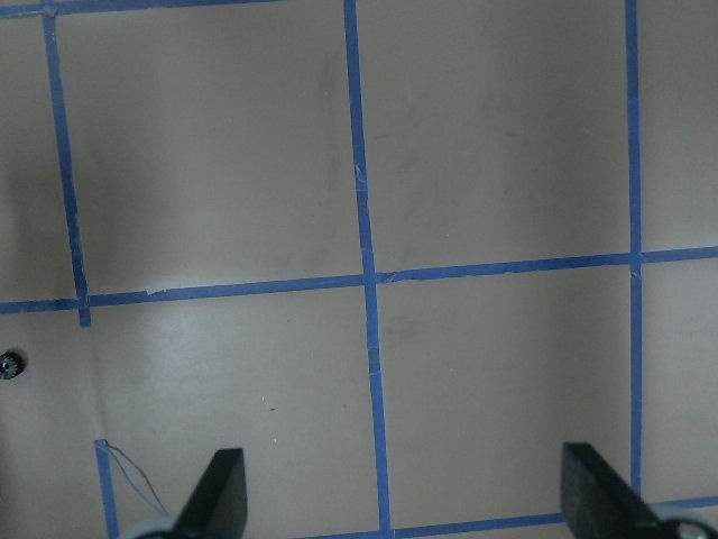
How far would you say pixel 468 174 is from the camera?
0.449 m

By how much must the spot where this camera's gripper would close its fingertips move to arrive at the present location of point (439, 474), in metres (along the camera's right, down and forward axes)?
(0.060, 0.131, 0.320)

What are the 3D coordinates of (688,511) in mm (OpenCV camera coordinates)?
(314, 232, 497)

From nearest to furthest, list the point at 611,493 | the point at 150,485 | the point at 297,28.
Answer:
the point at 611,493
the point at 297,28
the point at 150,485

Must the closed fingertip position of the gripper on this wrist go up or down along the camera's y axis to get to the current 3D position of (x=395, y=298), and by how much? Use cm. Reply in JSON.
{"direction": "up", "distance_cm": 3.3}

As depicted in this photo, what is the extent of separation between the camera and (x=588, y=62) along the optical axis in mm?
443

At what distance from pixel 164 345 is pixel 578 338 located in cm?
36.7

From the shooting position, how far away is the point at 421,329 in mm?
463

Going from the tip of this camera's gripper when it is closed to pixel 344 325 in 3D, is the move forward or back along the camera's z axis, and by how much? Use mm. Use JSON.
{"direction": "forward", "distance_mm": 299}

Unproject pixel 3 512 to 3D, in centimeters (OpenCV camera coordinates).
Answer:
(-32.1, 21.8, 46.4)

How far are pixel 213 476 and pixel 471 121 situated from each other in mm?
385

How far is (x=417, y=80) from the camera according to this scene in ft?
1.436

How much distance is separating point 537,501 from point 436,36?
427mm

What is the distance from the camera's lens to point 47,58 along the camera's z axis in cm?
42.1

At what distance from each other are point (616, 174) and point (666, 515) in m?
0.329

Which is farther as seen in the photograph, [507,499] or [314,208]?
[507,499]

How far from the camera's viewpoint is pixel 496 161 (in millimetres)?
449

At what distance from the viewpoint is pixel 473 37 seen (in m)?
0.436

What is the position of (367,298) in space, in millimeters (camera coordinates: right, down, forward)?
(5, 25, 458)

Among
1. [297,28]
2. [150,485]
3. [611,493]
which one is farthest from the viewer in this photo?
[150,485]

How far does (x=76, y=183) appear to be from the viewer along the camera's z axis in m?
0.434

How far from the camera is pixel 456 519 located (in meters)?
0.486

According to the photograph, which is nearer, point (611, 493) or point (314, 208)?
point (611, 493)

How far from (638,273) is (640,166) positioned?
0.094m

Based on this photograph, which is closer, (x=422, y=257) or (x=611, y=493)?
(x=611, y=493)

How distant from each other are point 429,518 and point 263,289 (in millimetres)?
262

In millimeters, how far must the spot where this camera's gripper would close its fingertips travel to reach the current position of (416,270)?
304
